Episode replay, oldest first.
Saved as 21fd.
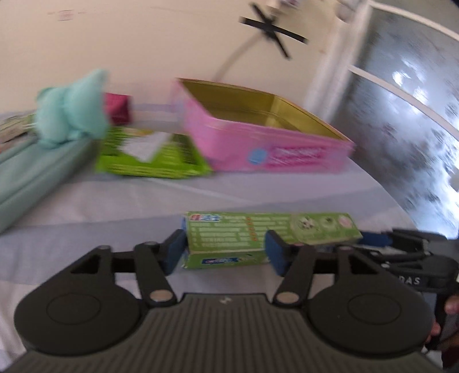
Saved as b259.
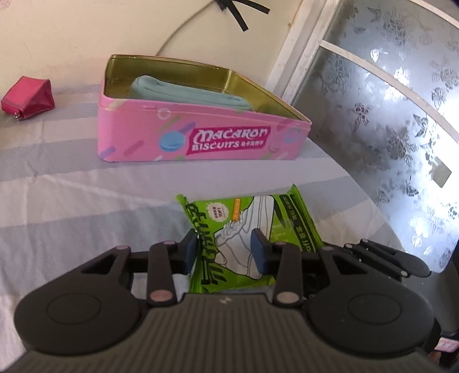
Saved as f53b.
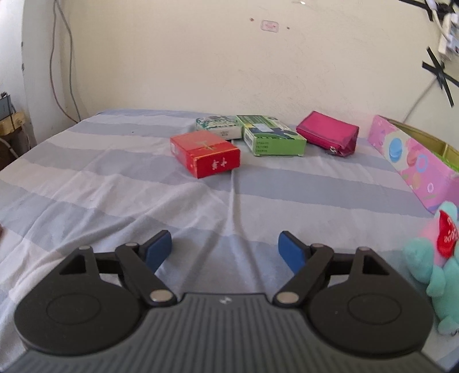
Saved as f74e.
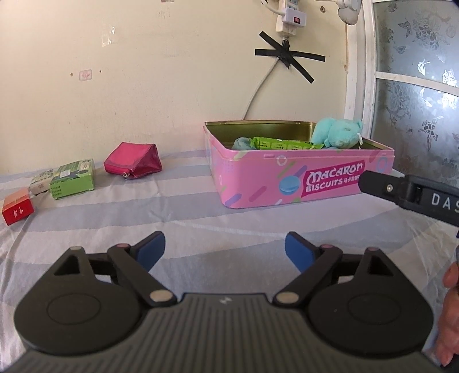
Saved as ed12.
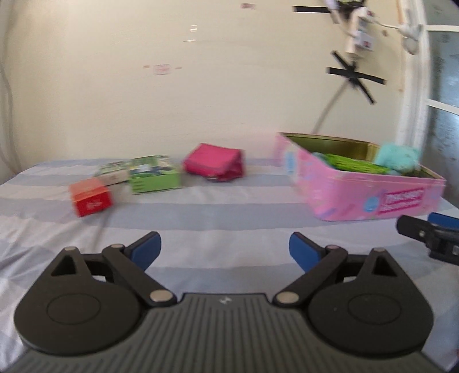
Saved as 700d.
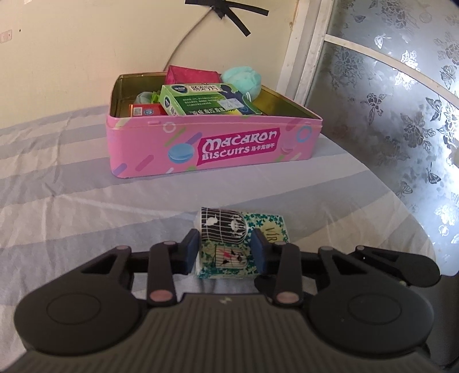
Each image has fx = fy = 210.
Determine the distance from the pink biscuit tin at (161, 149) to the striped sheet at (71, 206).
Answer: around 0.115 m
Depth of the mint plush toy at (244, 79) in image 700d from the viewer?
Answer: around 0.338 m
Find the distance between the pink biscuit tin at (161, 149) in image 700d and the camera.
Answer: around 0.221 m
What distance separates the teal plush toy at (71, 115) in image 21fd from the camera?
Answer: around 0.199 m
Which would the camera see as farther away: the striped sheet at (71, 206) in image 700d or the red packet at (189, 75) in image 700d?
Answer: the red packet
